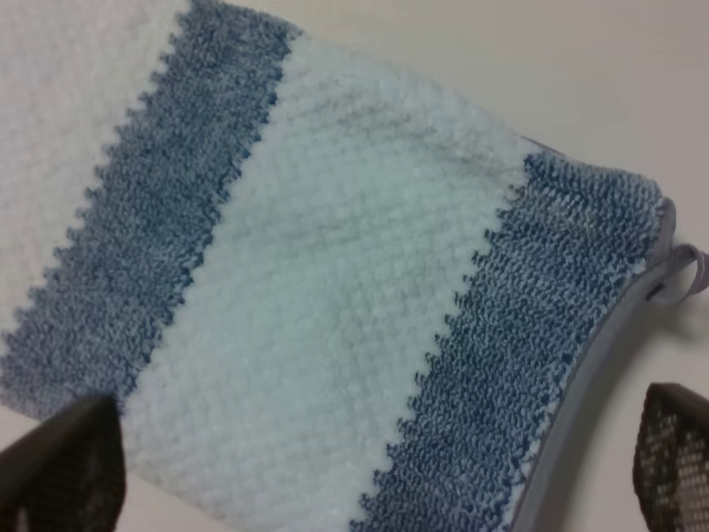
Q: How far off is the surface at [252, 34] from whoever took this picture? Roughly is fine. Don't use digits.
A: two hundred forty-one millimetres
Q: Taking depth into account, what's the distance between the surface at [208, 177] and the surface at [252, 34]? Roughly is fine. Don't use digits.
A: fifty-three millimetres
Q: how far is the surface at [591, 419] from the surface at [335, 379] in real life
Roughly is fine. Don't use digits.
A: one hundred one millimetres
